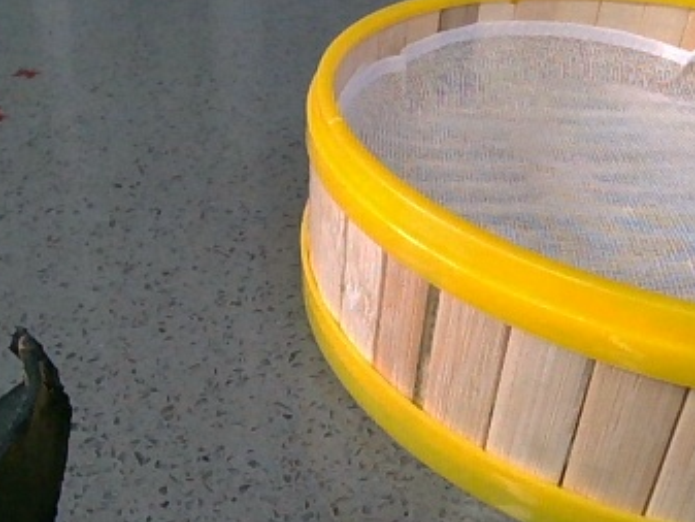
Q1. What's the depth of the point at (9, 413) in this frame?
a: 0.087m b: 0.054m c: 0.140m
A1. a

Q2. So how far away from us is the steamer located at (663, 316) in this picture?
a: 0.084m b: 0.153m c: 0.512m d: 0.280m
A2. b

Q3. How do the point at (48, 465) and the point at (256, 205) compare, which is closer to the camera?
a: the point at (256, 205) b: the point at (48, 465)
A3. b

Q4. Which one is closer to the lens, the point at (304, 197) or the point at (201, 281), in this image?
a: the point at (304, 197) b: the point at (201, 281)
A4. b

Q5. Checking: how far is the point at (227, 324) from my camera right now?
a: 0.135m b: 0.245m
A5. b

Q6. i need the depth for the point at (636, 174)
a: 0.980m b: 0.525m c: 0.281m
A6. c

